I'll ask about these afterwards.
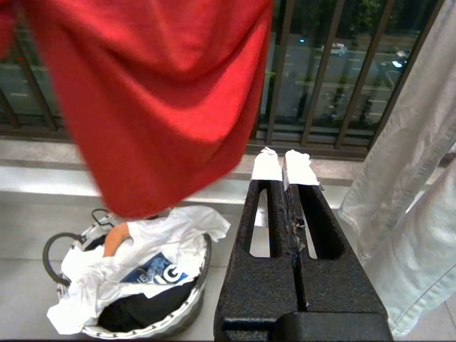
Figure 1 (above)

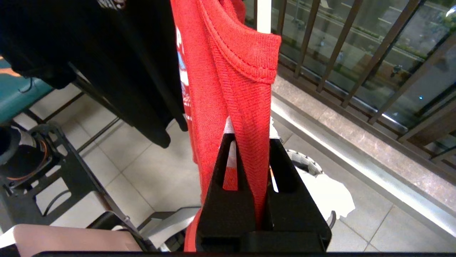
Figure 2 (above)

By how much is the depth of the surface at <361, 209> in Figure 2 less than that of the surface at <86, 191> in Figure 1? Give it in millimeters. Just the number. 292
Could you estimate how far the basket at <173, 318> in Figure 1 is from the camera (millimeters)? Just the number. 746
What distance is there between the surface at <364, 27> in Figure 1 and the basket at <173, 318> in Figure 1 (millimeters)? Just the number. 898
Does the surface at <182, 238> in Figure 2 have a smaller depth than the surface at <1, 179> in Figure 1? Yes.
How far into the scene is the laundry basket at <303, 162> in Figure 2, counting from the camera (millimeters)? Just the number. 901
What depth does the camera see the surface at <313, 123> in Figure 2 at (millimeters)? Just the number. 1092
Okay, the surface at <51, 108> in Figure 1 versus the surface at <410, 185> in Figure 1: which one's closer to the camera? surface at <410, 185> in Figure 1
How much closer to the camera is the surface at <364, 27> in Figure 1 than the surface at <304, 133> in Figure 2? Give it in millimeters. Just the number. 299
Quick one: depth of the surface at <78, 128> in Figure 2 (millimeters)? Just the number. 1509
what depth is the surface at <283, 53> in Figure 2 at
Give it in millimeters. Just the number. 1103
